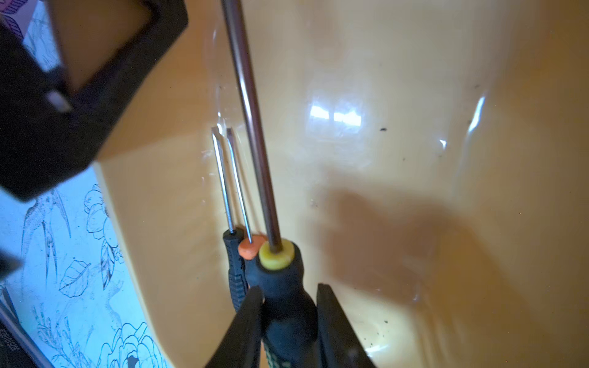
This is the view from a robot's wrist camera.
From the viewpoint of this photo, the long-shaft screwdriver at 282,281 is 0.077 metres away.
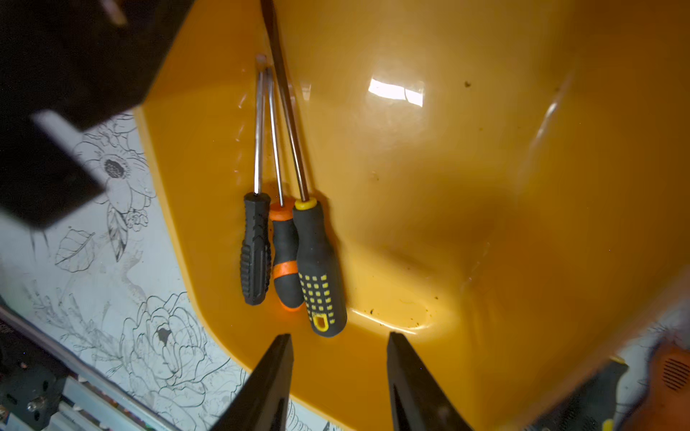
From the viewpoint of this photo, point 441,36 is 0.103 metres away.
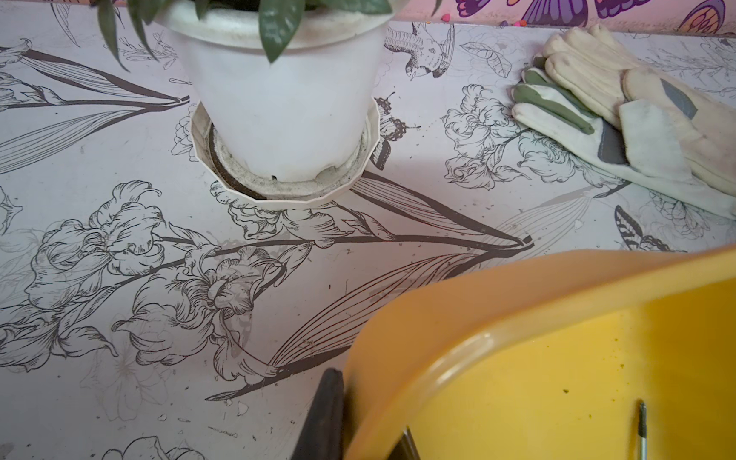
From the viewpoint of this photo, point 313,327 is 0.208 metres away.
